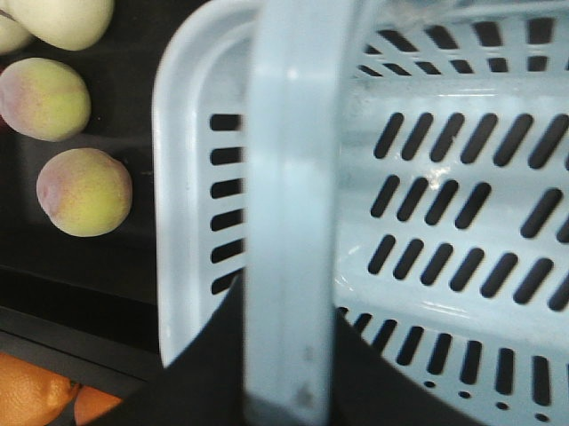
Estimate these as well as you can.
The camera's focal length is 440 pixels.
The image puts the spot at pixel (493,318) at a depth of 0.274 metres.
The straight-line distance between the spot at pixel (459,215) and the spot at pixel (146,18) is 0.305 metres.
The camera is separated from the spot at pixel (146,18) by 0.388 metres.
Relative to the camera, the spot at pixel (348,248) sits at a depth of 0.305 metres.
